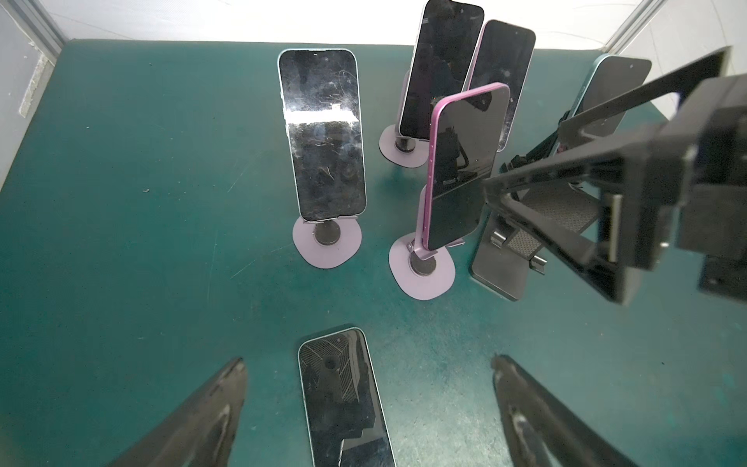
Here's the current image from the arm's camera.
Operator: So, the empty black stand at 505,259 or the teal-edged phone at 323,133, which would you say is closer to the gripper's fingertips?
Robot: teal-edged phone
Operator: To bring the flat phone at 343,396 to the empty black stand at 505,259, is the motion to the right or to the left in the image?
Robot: right
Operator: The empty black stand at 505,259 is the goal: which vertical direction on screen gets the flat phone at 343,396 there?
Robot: up
